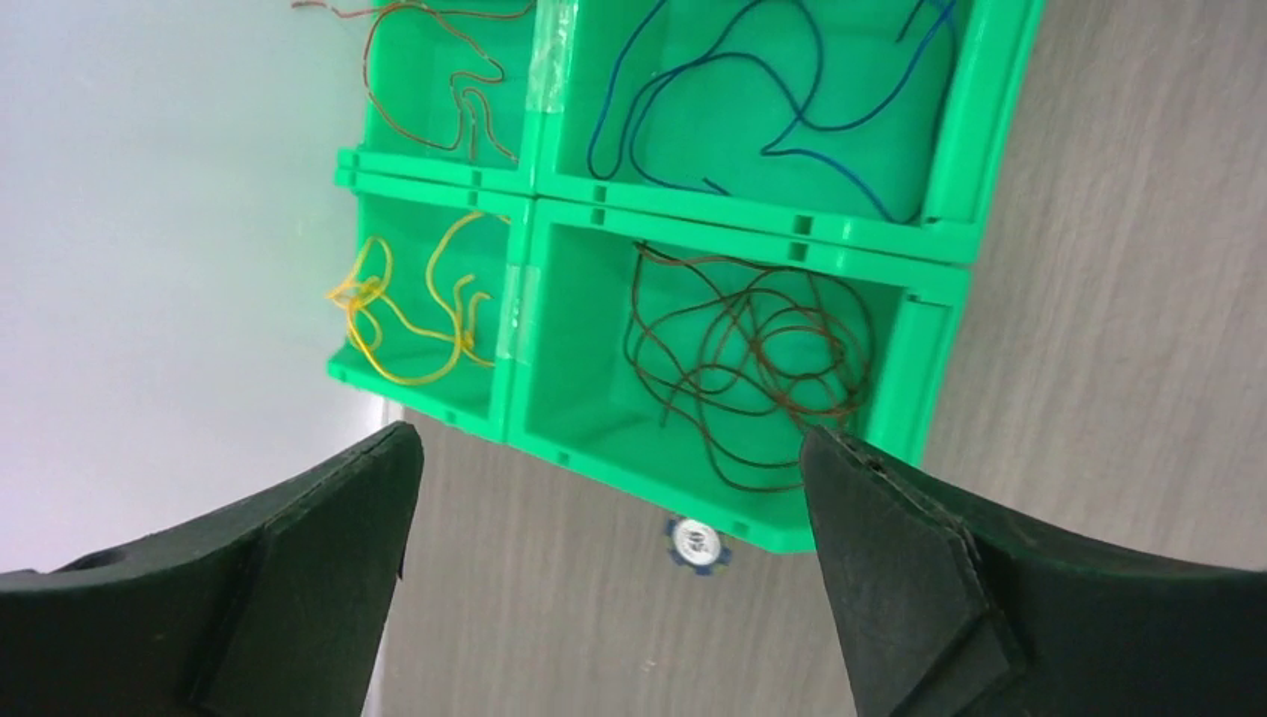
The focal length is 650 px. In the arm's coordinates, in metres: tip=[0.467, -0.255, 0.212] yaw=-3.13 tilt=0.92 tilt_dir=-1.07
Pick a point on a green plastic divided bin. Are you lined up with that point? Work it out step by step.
Green plastic divided bin: at (723, 100)
Going straight down, the gripper lands at: (832, 368)
Gap right in the image ≈ -0.056 m
Gap up in the image ≈ 0.132 m
Image right, in the arm's axes = (cos(yaw), sin(yaw)) = (cos(-3.13), sin(-3.13)) = (-1.000, -0.012)
Image up, in the arm's axes = (-sin(yaw), cos(yaw)) = (0.012, -1.000)
Move = gap right * image right + gap up * image up = -0.056 * (-1.000, -0.012) + 0.132 * (0.012, -1.000) = (0.058, -0.131) m
New position = tip + move = (0.467, -0.255) + (0.058, -0.131) = (0.525, -0.386) m
Distance to move = sqrt(0.058^2 + (-0.131)^2) = 0.143 m
Lined up (within 0.02 m)? 0.143 >= 0.02, so no
